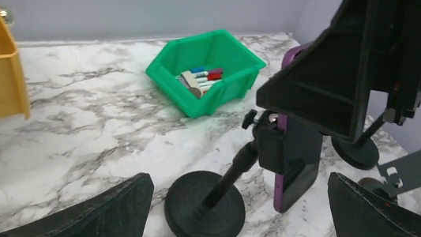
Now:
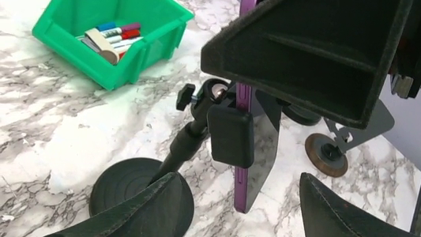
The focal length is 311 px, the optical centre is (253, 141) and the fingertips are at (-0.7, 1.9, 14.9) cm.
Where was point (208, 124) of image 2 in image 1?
[258, 140]
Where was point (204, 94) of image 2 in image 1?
[263, 119]
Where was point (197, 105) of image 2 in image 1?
[257, 127]
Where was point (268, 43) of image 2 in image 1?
[295, 87]
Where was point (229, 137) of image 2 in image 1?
[271, 149]
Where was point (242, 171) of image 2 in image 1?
[279, 177]
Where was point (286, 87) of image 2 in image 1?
[306, 115]
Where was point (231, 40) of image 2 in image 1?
[273, 85]
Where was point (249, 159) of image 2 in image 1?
[283, 167]
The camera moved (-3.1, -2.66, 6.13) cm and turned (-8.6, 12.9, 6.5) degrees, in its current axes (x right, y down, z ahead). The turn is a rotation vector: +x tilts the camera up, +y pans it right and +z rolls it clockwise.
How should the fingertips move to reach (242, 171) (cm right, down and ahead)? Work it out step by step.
Match in image 1: (279, 177)
Lens distortion: small
Without the rotation = (279, 177) rotated by (8.6, -12.9, -6.5) degrees = (210, 131)
Parallax in y = 131 − 171 = -40 px
Pixels from centre = 131 − 141 = -10 px
Depth = (focal length × move down − pixels from centre × move ahead) / parallax = (311 × (-2.66) − (-10) × 6.13) / (-40) = (-827.26 − (-61.3)) / (-40) = -765.96 / (-40) = 19.1 cm
Right of the camera = (x − centre x) × depth / focal length = (242 − 253) × 19.1 / 311 = -0.7 cm
Down from the camera = (y − centre y) × depth / focal length = (171 − 141) × 19.1 / 311 = 1.8 cm
Offset = (right, down, depth) − fingertips = (-0.7, 1.8, 19.1) − (-0.7, 1.9, 14.9) = (0.0, -0.1, 4.2) cm
If I closed now, would that point be between the fingertips? no
